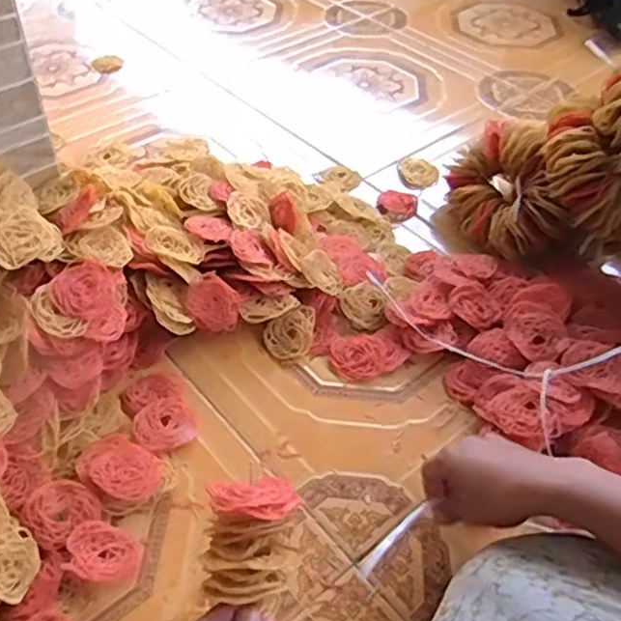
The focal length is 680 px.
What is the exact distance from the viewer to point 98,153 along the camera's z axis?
100.8cm

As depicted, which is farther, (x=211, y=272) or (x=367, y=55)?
(x=367, y=55)

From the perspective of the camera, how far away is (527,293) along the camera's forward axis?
2.552 feet

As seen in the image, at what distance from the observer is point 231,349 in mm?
760

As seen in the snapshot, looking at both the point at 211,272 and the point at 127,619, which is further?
the point at 211,272

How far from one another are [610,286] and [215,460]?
51.0 centimetres

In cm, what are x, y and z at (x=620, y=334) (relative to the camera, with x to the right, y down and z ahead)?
(33.0, 2.4, 75.0)

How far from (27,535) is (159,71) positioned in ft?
3.278

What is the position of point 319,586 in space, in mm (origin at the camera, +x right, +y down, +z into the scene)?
(5, 233, 591)

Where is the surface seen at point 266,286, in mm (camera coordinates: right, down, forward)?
(-53, -30, 778)

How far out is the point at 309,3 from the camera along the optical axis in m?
1.436

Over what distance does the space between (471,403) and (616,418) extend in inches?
5.41

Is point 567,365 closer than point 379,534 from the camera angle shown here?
No

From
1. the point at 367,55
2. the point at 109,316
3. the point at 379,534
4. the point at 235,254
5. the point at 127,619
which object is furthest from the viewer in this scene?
the point at 367,55

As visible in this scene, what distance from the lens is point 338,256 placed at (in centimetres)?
83.5

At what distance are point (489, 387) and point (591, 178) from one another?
10.26 inches

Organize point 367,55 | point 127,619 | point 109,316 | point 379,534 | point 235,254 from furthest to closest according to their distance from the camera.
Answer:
1. point 367,55
2. point 235,254
3. point 109,316
4. point 379,534
5. point 127,619

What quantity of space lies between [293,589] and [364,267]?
38.8 cm

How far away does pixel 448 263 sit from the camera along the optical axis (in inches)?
33.15

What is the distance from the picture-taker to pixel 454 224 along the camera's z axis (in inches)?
36.61

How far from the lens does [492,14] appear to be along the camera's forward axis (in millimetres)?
1412

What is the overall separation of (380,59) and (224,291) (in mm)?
733

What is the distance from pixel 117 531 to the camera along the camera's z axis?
60.3 cm
